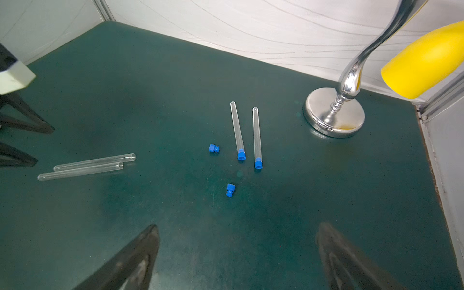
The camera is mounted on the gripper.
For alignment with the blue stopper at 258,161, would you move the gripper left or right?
right

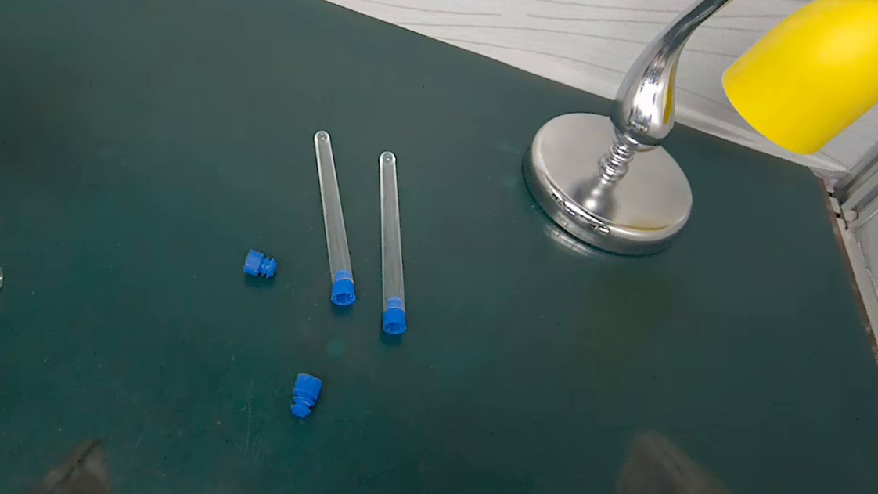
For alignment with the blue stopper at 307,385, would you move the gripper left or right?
left

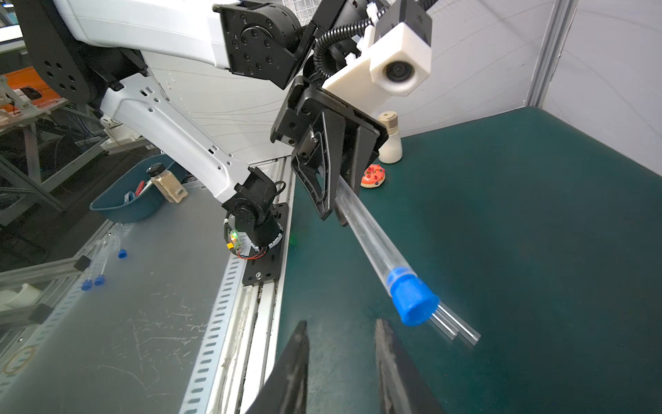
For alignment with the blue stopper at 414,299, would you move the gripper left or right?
right

